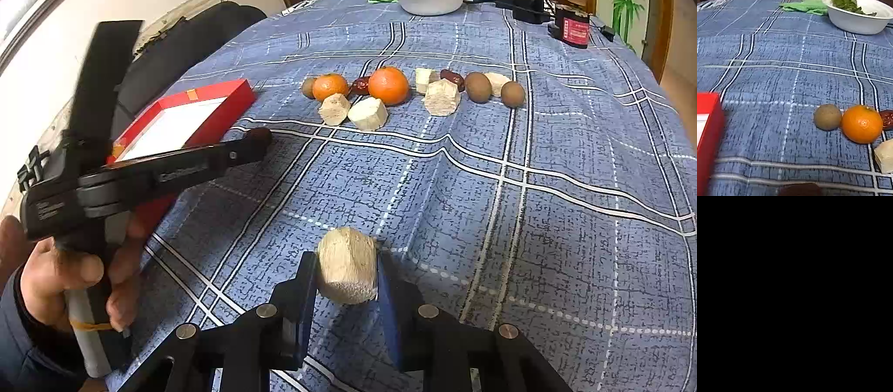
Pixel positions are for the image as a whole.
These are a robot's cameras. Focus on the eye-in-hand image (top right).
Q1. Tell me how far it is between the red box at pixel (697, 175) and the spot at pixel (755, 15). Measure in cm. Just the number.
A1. 41.2

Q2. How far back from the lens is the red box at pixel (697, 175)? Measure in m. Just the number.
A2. 0.112

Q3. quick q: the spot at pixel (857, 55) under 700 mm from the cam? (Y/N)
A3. Y

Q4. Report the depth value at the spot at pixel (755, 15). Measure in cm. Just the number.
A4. 45.2

